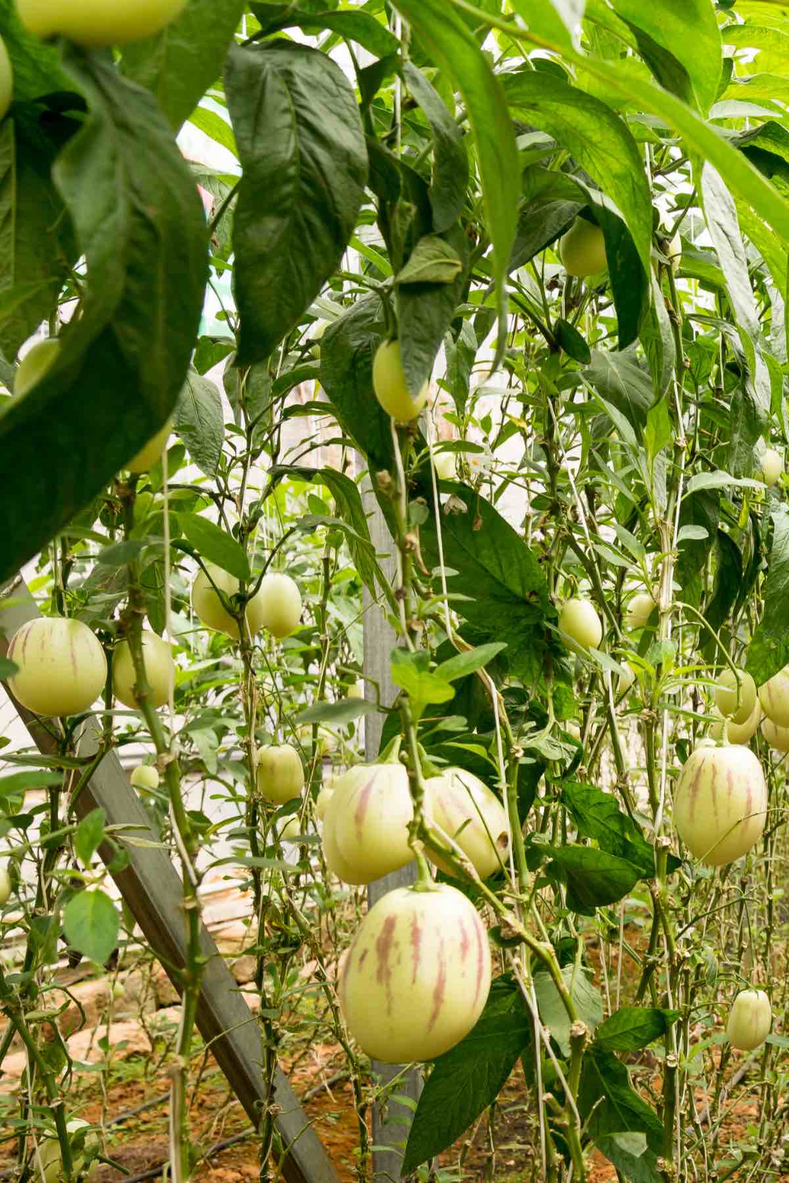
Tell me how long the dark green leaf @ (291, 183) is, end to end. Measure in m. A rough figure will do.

0.15 m

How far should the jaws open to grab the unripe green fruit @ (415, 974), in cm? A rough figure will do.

8 cm

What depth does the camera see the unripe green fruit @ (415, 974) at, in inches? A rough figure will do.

32 in

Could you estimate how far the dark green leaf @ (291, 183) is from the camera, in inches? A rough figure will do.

29 in

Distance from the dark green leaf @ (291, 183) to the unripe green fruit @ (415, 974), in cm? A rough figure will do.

41 cm

